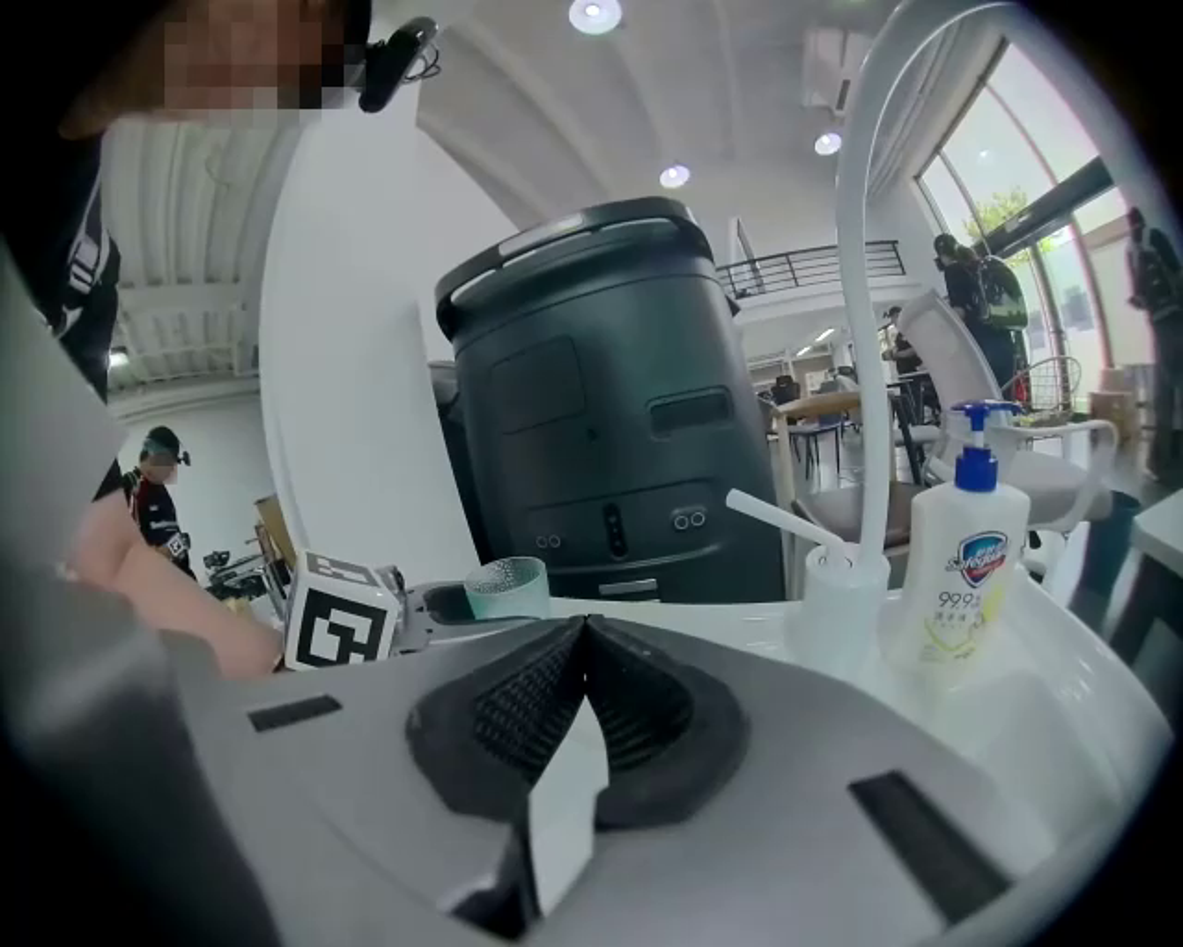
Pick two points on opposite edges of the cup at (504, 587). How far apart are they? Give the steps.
Actual span ≈ 7.7 cm
Endpoints: (464, 589), (548, 586)
Span in the image = sqrt((548 - 464)^2 + (589 - 586)^2) = 84 px
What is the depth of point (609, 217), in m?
0.30
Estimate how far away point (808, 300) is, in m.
3.80
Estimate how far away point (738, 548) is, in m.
0.41
